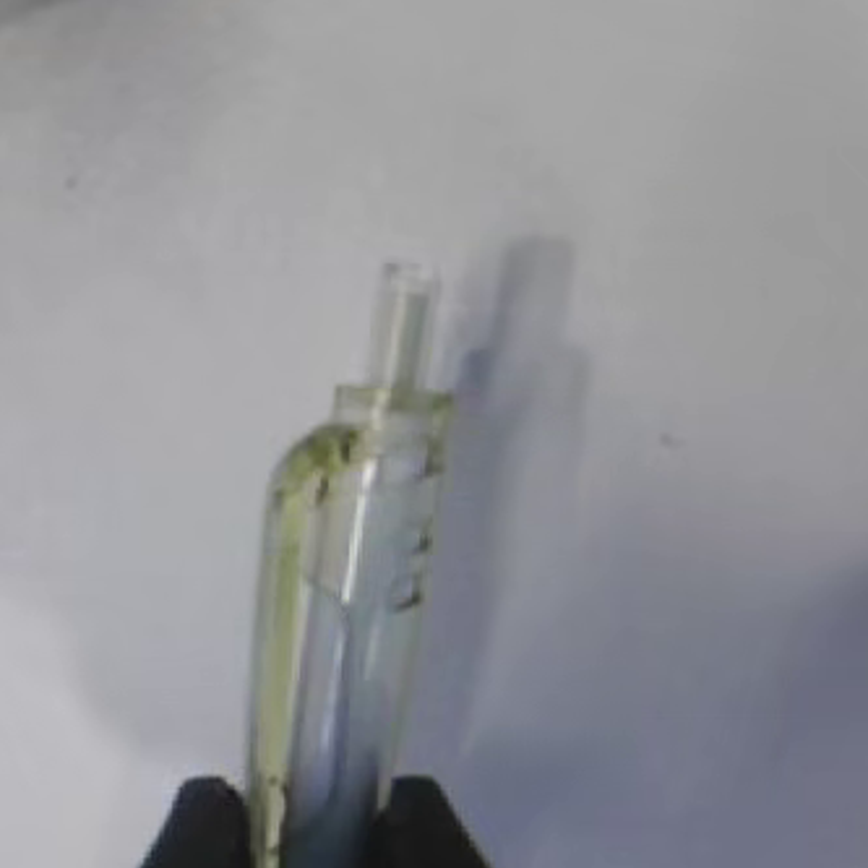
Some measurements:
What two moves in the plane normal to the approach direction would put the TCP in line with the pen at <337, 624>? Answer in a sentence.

Lining up the fingers on the pen at <337, 624> means moving them 0.4cm to the right and 1.6cm up.

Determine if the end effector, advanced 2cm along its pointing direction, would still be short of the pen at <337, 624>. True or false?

False

